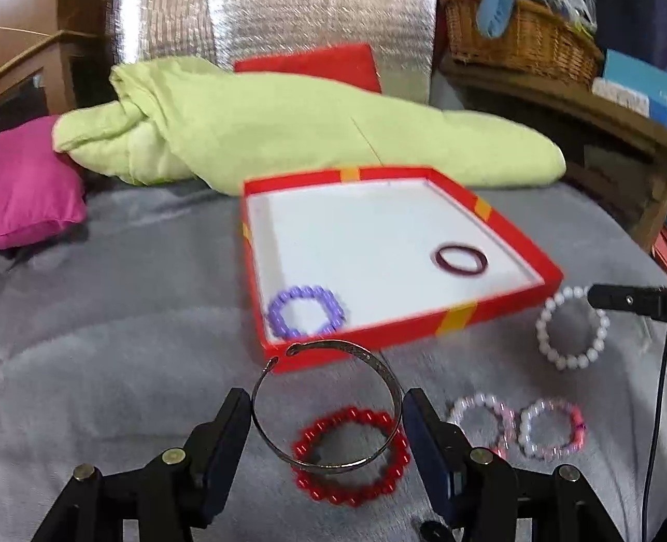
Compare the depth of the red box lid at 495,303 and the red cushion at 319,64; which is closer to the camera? the red box lid
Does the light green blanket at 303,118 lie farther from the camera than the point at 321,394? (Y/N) Y
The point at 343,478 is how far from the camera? 5.5 inches
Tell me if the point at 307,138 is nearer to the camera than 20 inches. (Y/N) Y
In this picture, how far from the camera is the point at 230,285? 10.4 inches
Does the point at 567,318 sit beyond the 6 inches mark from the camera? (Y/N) Y
